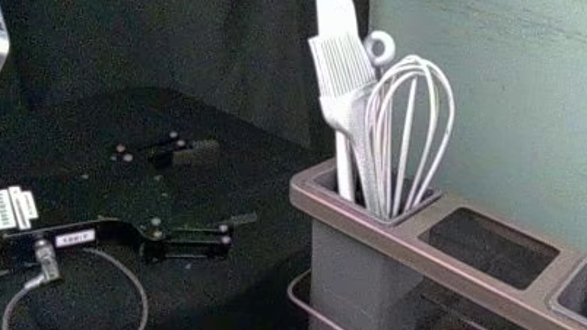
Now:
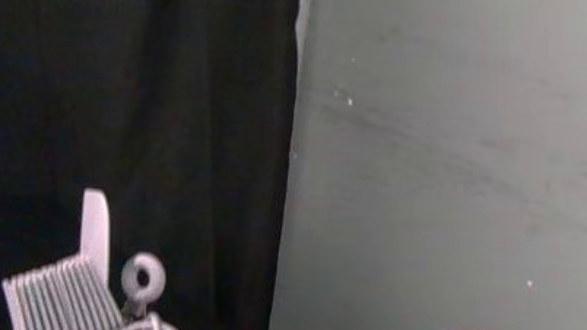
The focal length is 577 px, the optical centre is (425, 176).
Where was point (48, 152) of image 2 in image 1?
[165, 43]
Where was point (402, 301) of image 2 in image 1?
[483, 154]
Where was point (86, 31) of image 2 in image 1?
out of view
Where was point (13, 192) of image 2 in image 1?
[141, 80]
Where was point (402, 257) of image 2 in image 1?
[481, 113]
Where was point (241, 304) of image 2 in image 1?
hidden
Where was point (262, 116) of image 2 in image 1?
out of view
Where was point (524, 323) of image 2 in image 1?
out of view
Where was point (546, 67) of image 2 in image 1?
out of view
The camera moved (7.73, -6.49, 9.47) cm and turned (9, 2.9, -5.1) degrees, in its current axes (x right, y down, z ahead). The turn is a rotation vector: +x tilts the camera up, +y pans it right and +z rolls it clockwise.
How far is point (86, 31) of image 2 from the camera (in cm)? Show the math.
Same point in image 1: out of view, so can't triangulate
Estimated depth ~ 68.3 cm
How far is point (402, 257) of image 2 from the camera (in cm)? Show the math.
Same point in image 1: (481, 113)
Lens distortion: small
With the camera's turn undone = (481, 113) rotated by (-9, -2.9, 5.1) degrees = (453, 208)
Disparity in x = 453 - 402 = 51 px
Pixels from centre = 453 - 425 = 28 px
Depth = (focal length * move right - pixels from centre * move ahead) / disparity = (577 * 7.73 - 28 * 9.47) / 51 = (4460.21 - 265.16) / 51 = 4195.05 / 51 = 82.3 cm
